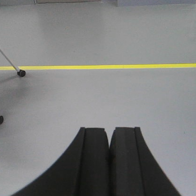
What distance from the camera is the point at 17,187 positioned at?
1.107 m

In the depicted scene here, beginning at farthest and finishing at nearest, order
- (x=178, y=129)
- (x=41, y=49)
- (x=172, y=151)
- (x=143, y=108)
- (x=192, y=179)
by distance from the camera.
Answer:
(x=41, y=49)
(x=143, y=108)
(x=178, y=129)
(x=172, y=151)
(x=192, y=179)

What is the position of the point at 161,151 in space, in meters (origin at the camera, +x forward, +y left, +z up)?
(1.169, -0.315, -0.267)

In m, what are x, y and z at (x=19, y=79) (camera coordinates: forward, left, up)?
(1.810, 0.596, 0.142)

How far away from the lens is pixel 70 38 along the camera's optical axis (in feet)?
7.593

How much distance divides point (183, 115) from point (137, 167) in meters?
1.323

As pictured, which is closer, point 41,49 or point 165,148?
point 165,148

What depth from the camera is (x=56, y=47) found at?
2.190 meters

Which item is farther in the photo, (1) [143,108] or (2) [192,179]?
(1) [143,108]

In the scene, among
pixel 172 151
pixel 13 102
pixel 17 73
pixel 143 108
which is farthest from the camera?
pixel 17 73

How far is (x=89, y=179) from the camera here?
0.333 ft

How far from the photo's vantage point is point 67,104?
1520mm

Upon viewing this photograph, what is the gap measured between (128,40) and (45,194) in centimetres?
216.0

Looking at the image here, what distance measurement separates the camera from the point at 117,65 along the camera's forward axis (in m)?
1.829

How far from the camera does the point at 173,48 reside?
195.7 cm

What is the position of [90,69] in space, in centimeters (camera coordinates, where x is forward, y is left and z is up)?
(182.4, 5.9, 22.6)

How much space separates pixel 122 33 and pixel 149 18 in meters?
0.467

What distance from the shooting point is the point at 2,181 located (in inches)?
45.27

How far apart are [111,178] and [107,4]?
124.45 inches

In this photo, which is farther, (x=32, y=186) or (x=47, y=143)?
(x=47, y=143)

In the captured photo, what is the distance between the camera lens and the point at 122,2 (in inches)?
114.50

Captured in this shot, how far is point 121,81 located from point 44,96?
1.773 feet
